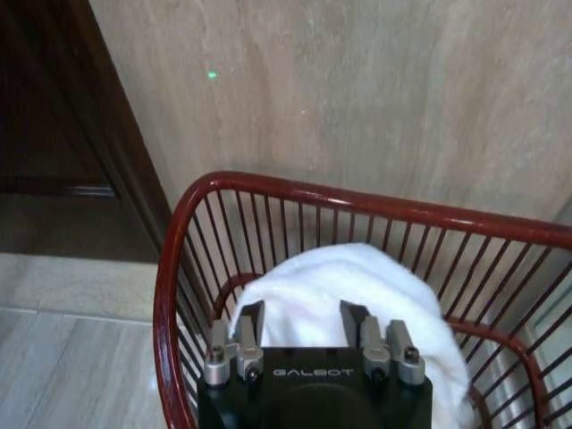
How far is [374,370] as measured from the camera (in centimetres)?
13.4

